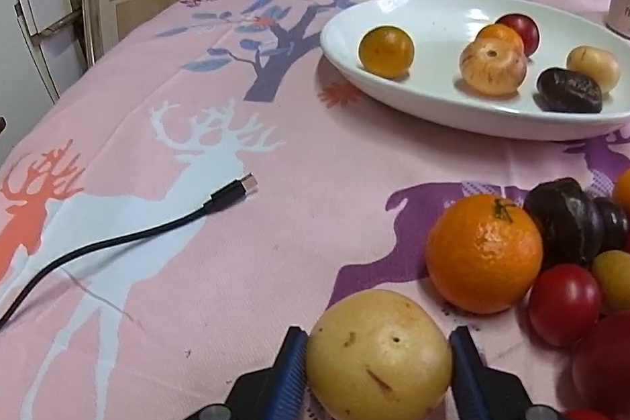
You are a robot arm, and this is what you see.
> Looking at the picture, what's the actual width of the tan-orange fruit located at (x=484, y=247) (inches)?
~1.6 inches
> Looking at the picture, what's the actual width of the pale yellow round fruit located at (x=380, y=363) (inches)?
~1.5 inches
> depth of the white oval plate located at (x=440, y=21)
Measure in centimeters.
~34.9 centimeters
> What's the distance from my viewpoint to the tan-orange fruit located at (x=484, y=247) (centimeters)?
~13.9 centimeters
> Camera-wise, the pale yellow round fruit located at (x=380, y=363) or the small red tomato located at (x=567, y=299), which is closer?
the pale yellow round fruit
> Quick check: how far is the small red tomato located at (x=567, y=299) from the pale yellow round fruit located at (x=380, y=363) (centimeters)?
~7.6 centimeters
